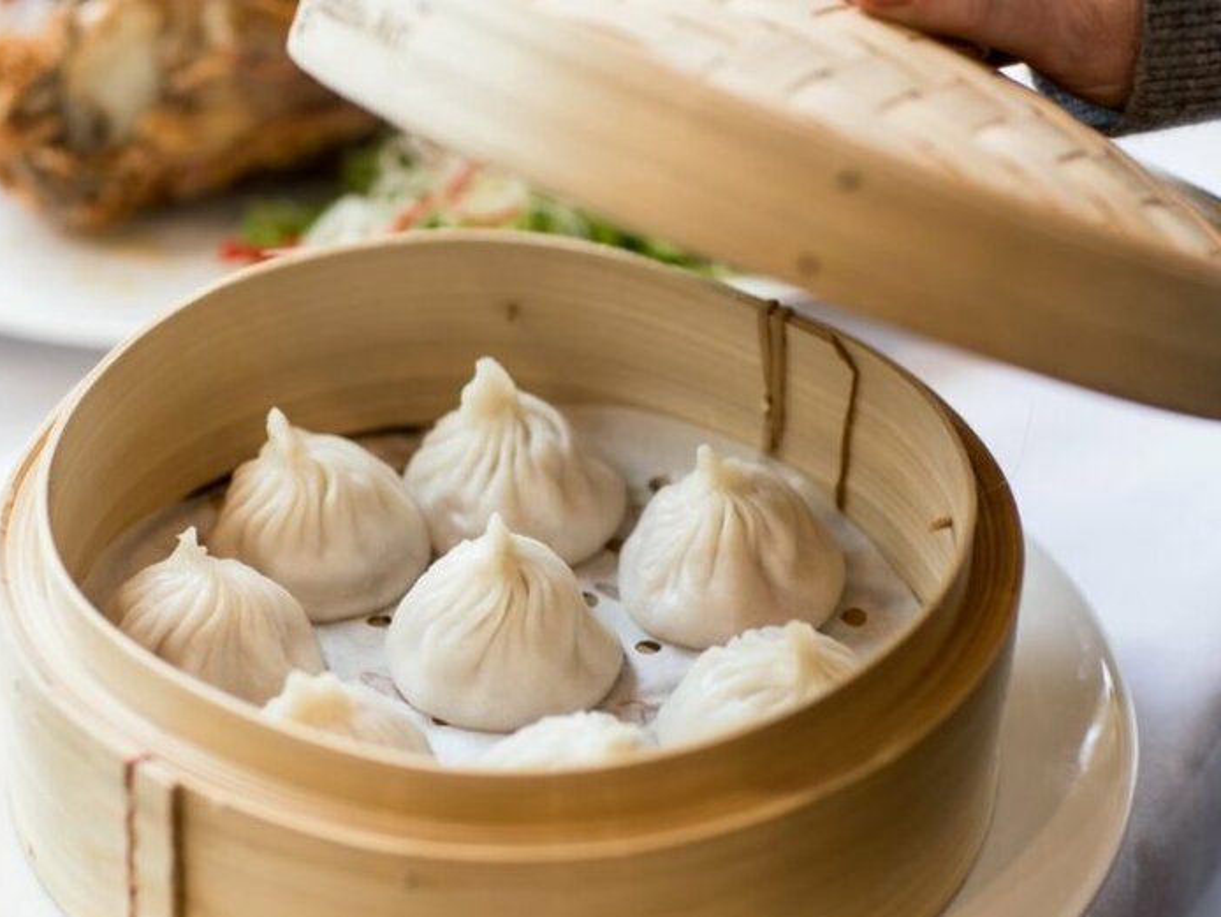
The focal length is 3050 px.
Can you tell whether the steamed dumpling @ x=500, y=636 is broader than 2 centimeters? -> Yes
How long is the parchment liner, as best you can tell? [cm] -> 17.3
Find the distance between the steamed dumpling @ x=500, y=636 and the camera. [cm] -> 61.4
